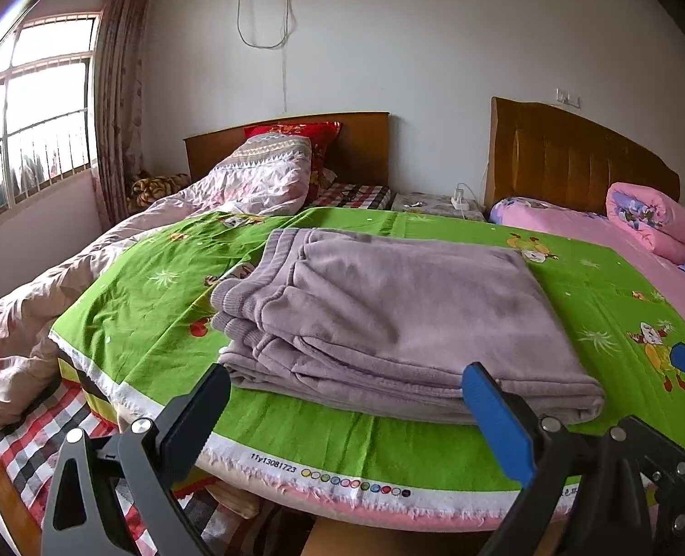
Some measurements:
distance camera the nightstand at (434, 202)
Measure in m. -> 1.454 m.
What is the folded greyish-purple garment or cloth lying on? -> It is lying on a green sheet with cartoon prints.
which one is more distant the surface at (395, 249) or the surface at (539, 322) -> The surface at (395, 249).
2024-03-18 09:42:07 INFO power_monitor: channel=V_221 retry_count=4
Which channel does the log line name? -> V_221
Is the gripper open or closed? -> The gripper is open, with its fingers spread wide apart.
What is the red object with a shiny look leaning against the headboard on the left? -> A red pillow
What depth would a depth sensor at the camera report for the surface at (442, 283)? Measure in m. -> 0.250 m.
